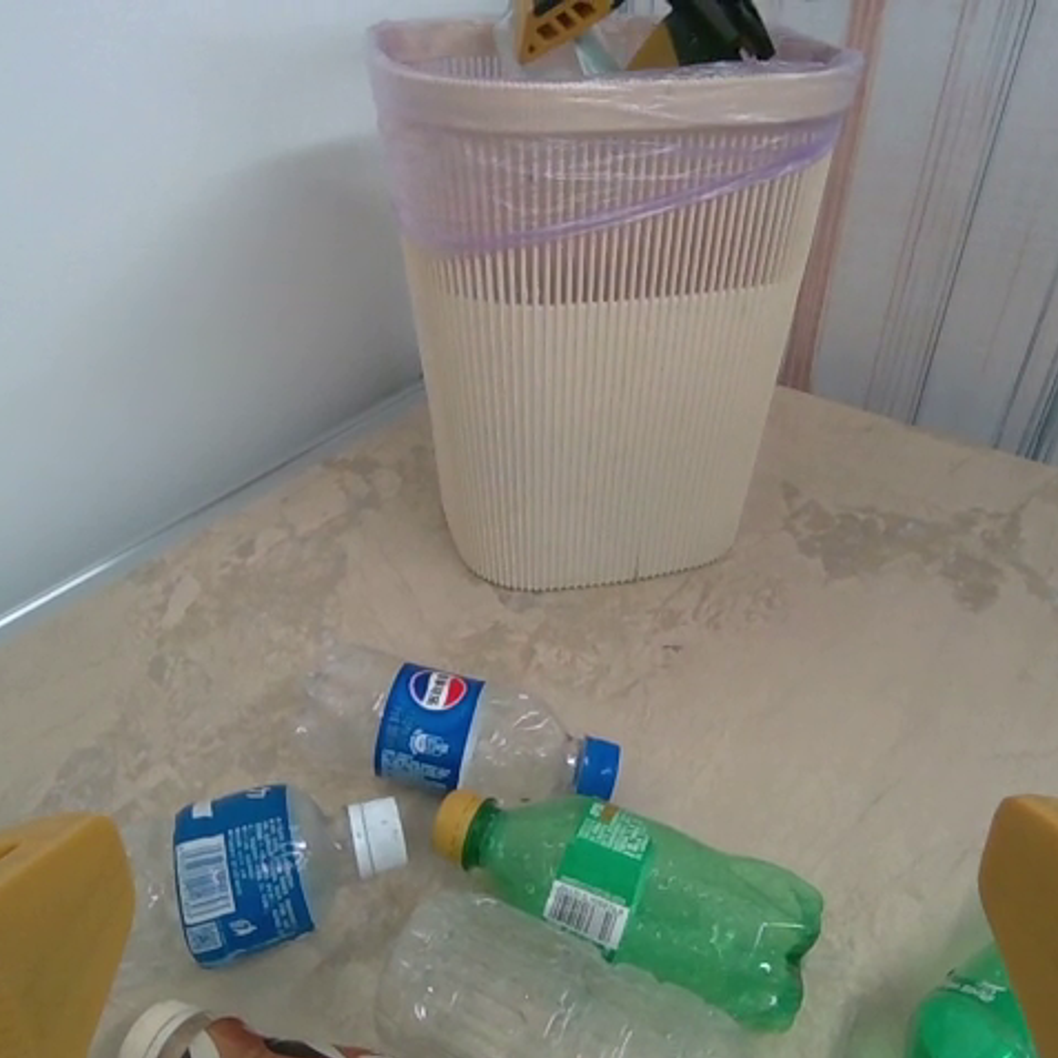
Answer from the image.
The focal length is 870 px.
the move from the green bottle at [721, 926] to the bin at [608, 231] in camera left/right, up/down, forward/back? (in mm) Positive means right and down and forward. (-37, -292, 82)
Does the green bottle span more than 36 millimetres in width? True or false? true
